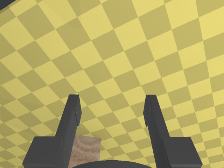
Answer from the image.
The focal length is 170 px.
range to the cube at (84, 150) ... 21.2 cm
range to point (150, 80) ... 17.5 cm
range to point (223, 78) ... 17.4 cm
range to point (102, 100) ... 19.2 cm
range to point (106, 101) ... 19.2 cm
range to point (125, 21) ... 13.9 cm
